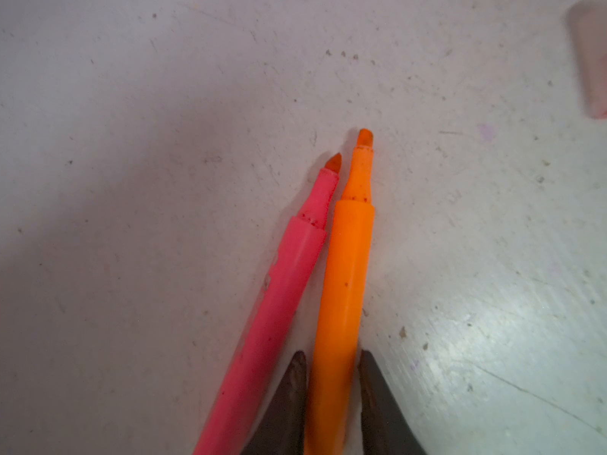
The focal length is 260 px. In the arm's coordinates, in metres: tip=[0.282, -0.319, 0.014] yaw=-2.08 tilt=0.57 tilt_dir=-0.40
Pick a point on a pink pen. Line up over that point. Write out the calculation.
Pink pen: at (223, 436)
Going straight down, the gripper lands at: (329, 371)
Gap right in the image ≈ -0.037 m
Gap up in the image ≈ -0.020 m
Image right, in the arm's axes = (cos(yaw), sin(yaw)) = (cos(-2.08), sin(-2.08)) = (-0.487, -0.873)
Image up, in the arm's axes = (-sin(yaw), cos(yaw)) = (0.873, -0.487)
Move = gap right · image right + gap up · image up = -0.037 · (-0.487, -0.873) + (-0.020) · (0.873, -0.487) = (0.001, 0.042) m
New position = tip + move = (0.282, -0.319) + (0.001, 0.042) = (0.283, -0.277) m
Length of the move = √(0.001² + 0.042²) = 0.042 m
Lined up to begin with (within 0.02 m)? 0.042 ≥ 0.02, so no
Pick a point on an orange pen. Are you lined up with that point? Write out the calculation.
Orange pen: at (345, 278)
Going straight down, the gripper lands at: (329, 371)
Gap right in the image ≈ 0.006 m
Gap up in the image ≈ 0.032 m
Image right, in the arm's axes = (cos(yaw), sin(yaw)) = (cos(-2.08), sin(-2.08)) = (-0.487, -0.873)
Image up, in the arm's axes = (-sin(yaw), cos(yaw)) = (0.873, -0.487)
Move = gap right · image right + gap up · image up = 0.006 · (-0.487, -0.873) + 0.032 · (0.873, -0.487) = (0.025, -0.021) m
New position = tip + move = (0.282, -0.319) + (0.025, -0.021) = (0.307, -0.340) m
Length of the move = √(0.025² + (-0.021)²) = 0.033 m
Lined up (within 0.02 m)? 0.033 ≥ 0.02, so no
